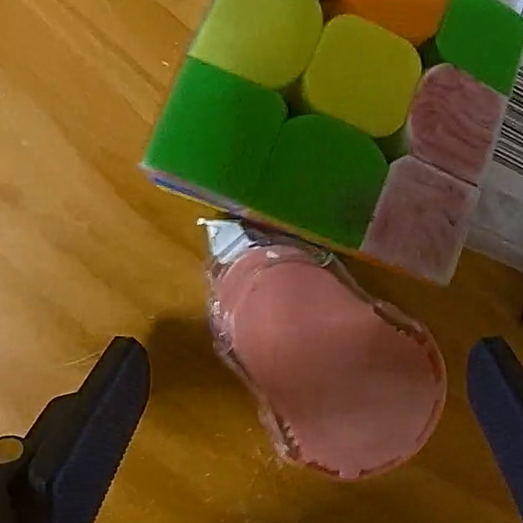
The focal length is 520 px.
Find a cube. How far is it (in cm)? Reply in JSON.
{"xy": [336, 104], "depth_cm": 7.8}
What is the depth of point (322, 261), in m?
0.116
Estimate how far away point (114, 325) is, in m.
0.121
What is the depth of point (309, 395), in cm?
11.6
